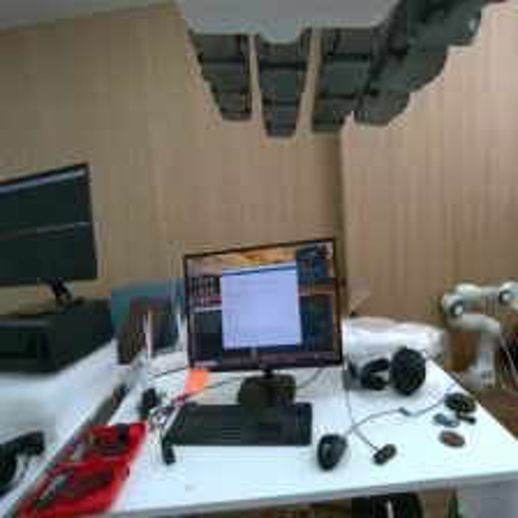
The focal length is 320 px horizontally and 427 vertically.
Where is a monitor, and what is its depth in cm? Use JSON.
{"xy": [262, 304], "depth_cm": 107.7}
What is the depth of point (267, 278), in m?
1.08
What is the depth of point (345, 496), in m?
0.71
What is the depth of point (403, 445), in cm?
80.9
